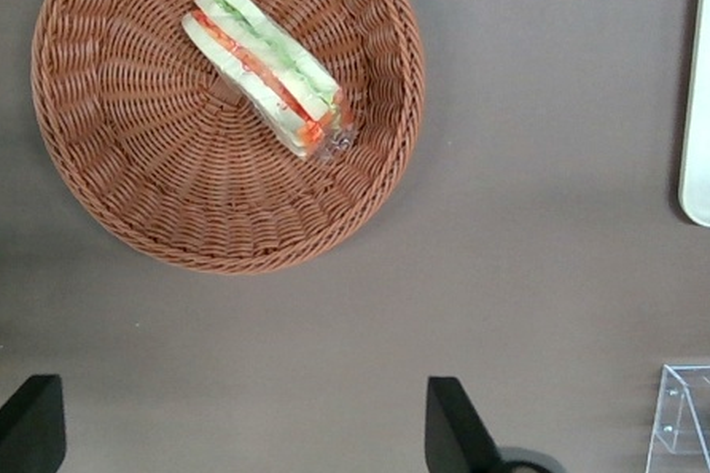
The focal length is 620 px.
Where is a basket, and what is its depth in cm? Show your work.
Location: (140, 117)
Edge pixels: (32, 75), (422, 75)
Size in pixels = 422 − 32 = 390 px
Real size ≈ 29.0 cm
Depth = focal length × real size / size in pixels = 620 × 29.0 / 390 = 46.1 cm
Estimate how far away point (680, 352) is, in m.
0.576
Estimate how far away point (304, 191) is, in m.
0.520
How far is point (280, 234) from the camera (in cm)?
50.8
